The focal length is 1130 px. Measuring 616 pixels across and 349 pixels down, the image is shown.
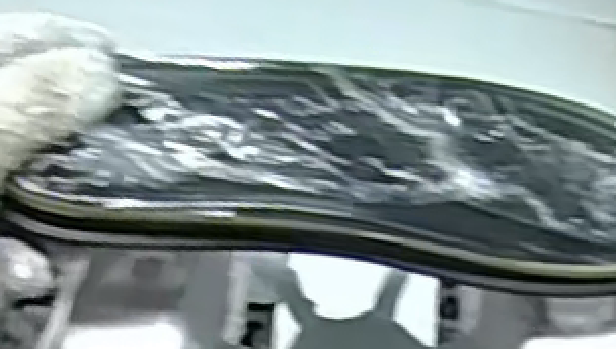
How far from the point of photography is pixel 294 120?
1.384 ft

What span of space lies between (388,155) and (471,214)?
3.9cm

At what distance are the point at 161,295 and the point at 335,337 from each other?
11.7 centimetres

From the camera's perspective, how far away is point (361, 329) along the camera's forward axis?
0.53 metres

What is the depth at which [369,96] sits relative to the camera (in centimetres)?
44.3

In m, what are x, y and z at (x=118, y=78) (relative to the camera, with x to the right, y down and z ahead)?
(-0.066, -0.034, 0.410)

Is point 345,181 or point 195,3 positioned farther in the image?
point 195,3

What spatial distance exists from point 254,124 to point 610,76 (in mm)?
745

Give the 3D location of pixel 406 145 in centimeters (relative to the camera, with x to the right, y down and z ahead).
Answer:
(3.7, -1.1, 42.8)

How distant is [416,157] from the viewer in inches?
16.72

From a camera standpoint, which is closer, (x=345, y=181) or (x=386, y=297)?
(x=345, y=181)

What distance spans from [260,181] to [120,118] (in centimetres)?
5.5

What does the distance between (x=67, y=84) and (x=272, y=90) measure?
0.256 feet

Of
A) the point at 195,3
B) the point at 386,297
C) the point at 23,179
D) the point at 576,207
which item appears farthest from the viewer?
the point at 195,3

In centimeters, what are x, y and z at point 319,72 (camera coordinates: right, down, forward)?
(0.4, -4.0, 44.3)

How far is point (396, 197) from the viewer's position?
0.40 m

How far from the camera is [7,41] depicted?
40.6 centimetres

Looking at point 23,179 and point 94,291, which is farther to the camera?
point 94,291

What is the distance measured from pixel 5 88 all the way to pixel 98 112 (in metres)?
0.04

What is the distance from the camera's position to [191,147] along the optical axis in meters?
0.40

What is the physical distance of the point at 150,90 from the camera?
16.38 inches

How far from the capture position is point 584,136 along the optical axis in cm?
45.3

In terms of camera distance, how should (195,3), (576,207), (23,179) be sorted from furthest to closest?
(195,3), (576,207), (23,179)
